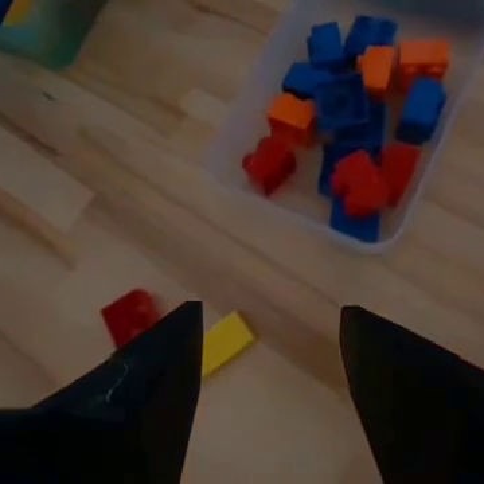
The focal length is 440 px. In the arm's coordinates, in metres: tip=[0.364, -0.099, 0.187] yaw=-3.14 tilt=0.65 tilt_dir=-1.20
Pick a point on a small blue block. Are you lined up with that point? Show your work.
Small blue block: pixel (426, 96)
Going straight down, the gripper lands at: (328, 340)
Error right in the image ≈ 0.072 m
Error up in the image ≈ 0.155 m
Image right, in the arm's axes = (cos(yaw), sin(yaw)) = (cos(-3.14), sin(-3.14)) = (-1.000, -0.002)
Image up, in the arm's axes = (-sin(yaw), cos(yaw)) = (0.002, -1.000)
Move = error right * image right + error up * image up = 0.072 * (-1.000, -0.002) + 0.155 * (0.002, -1.000) = (-0.072, -0.155) m
New position = tip + move = (0.364, -0.099) + (-0.072, -0.155) = (0.292, -0.254) m
Length of the move = sqrt((-0.072)^2 + (-0.155)^2) = 0.171 m
Lined up (within 0.02 m)? 0.171 >= 0.02, so no
